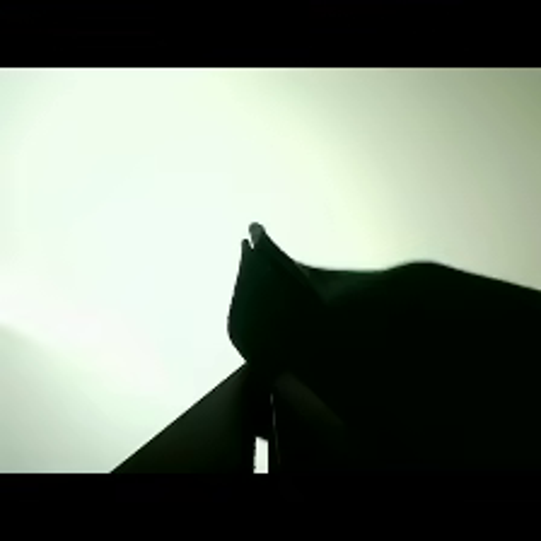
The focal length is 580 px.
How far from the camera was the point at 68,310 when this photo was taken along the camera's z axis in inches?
13.76

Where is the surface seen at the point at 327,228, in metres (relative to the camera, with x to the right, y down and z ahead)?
(0.046, -0.032, 0.355)

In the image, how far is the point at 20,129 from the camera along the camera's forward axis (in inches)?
12.75

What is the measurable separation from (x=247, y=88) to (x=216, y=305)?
0.131 meters

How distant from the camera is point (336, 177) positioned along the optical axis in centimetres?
35.2

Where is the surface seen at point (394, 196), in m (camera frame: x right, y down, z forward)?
(0.087, -0.051, 0.356)

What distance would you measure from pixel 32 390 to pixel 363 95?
266 mm

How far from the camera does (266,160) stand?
348 millimetres

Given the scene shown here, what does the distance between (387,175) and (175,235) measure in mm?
134

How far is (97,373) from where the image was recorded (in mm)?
356

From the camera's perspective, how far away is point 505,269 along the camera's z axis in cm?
36.6

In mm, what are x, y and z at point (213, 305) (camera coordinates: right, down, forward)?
(-24, 16, 357)

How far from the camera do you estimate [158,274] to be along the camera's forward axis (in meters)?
0.352

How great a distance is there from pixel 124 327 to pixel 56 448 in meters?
0.087

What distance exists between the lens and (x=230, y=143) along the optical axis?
344 mm

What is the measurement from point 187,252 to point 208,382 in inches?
3.24

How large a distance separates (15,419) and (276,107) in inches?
9.64

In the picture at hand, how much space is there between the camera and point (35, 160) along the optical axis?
32.9cm
